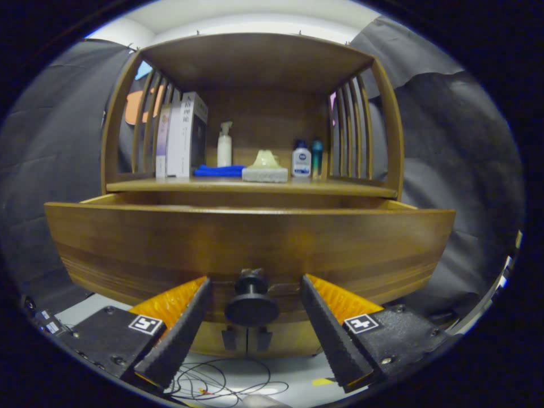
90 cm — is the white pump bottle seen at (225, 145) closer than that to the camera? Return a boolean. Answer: True
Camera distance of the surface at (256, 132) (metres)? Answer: 0.564 m.
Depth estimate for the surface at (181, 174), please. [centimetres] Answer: 41.2 cm.
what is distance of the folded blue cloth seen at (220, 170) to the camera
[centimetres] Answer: 43.6 cm.
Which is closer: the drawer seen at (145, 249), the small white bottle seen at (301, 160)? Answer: The drawer.
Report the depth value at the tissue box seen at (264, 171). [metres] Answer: 0.269 m.
